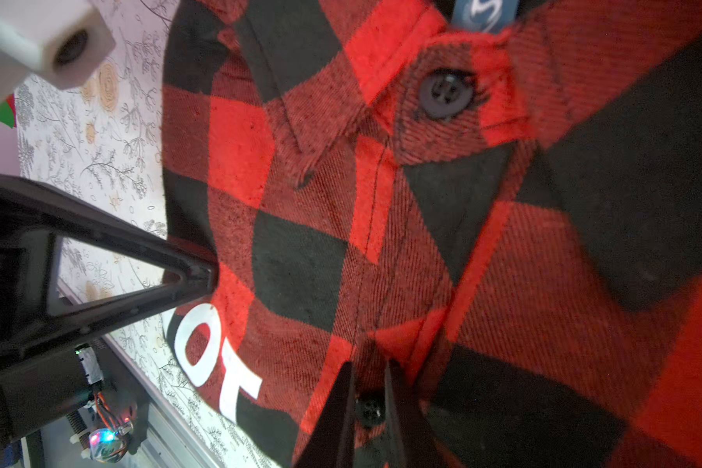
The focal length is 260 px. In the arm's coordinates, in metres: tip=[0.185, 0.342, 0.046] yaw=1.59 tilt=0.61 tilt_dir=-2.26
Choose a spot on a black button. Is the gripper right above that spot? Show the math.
Black button: pixel (369, 408)
Spot straight below the gripper: (368, 378)
Offset right in the image ~ 0.003 m
Offset up in the image ~ -0.007 m
Image right, in the arm's axes = (cos(yaw), sin(yaw)) = (cos(1.59), sin(1.59)) = (-0.019, 1.000)
Image up, in the arm's axes = (-sin(yaw), cos(yaw)) = (-1.000, -0.019)
Move = offset right * image right + offset up * image up = 0.003 * (-0.019, 1.000) + (-0.007) * (-1.000, -0.019) = (0.007, 0.003) m
Target = tip + move = (0.185, 0.342) + (0.007, 0.003) = (0.192, 0.345) m
Distance to move = sqrt(0.007**2 + 0.003**2) = 0.008 m
Lined up (within 0.02 m)? 0.008 < 0.02, so yes
